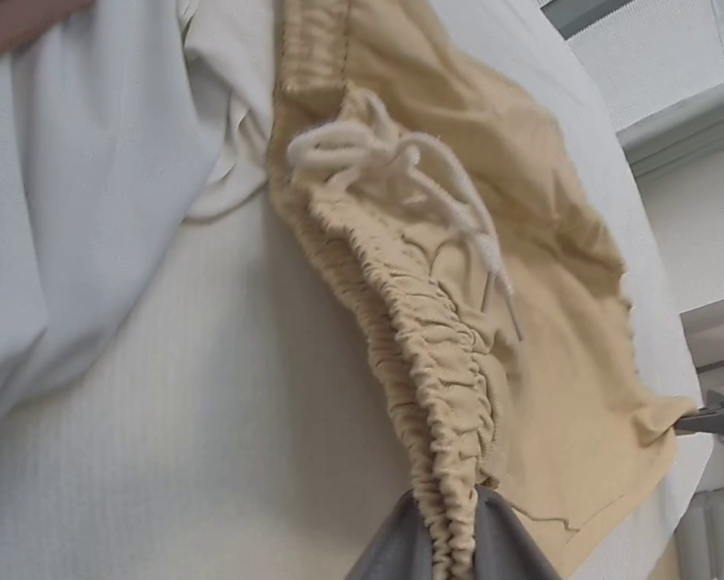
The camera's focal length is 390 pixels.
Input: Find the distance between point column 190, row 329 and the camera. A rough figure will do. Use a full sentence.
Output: The depth of point column 190, row 329 is 0.12 meters.
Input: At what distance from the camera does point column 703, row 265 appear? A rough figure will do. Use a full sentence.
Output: Measured from the camera, point column 703, row 265 is 1.49 meters away.
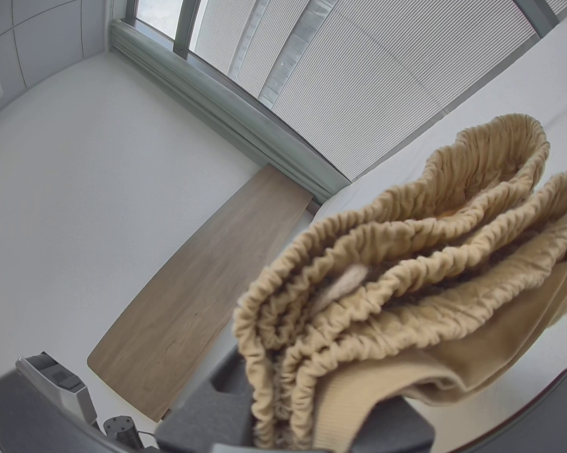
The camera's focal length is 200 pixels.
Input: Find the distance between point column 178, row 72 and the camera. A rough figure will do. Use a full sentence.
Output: The depth of point column 178, row 72 is 1.04 meters.
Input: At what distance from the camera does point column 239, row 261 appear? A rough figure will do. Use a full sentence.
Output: Measured from the camera, point column 239, row 261 is 0.99 meters away.
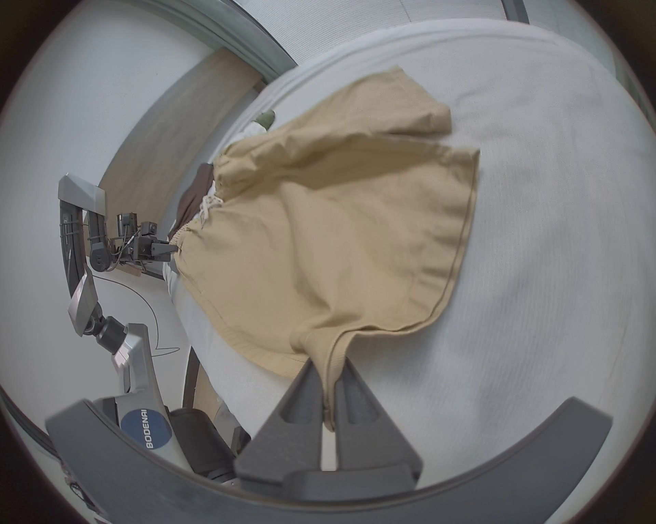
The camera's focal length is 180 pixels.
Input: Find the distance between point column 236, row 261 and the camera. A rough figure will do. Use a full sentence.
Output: The depth of point column 236, row 261 is 0.22 meters.
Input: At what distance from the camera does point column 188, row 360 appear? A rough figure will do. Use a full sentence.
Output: Measured from the camera, point column 188, row 360 is 0.98 meters away.
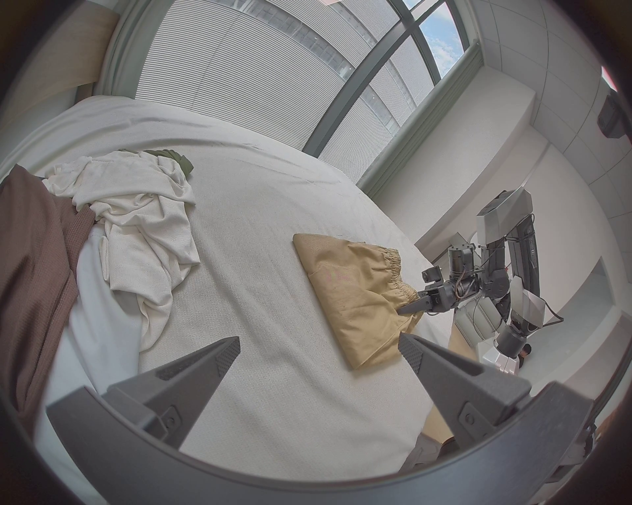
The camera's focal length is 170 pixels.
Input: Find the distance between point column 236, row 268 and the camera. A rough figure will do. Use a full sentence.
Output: The depth of point column 236, row 268 is 0.22 meters.
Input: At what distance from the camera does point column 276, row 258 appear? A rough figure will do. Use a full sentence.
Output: Measured from the camera, point column 276, row 258 is 0.28 meters away.
